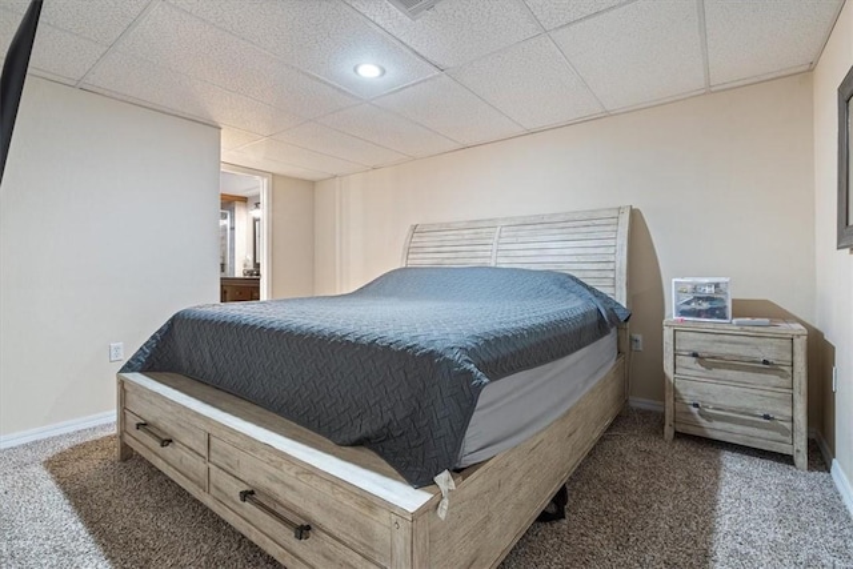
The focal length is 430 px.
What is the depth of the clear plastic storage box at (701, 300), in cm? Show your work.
Edge pixels: (671, 300), (731, 300)
Physical span ≈ 32.5 cm
Span in the image = 731 - 671 = 60 px
Depth = focal length · physical span / span in the image = 430 · 32.5 / 60 = 232.9 cm
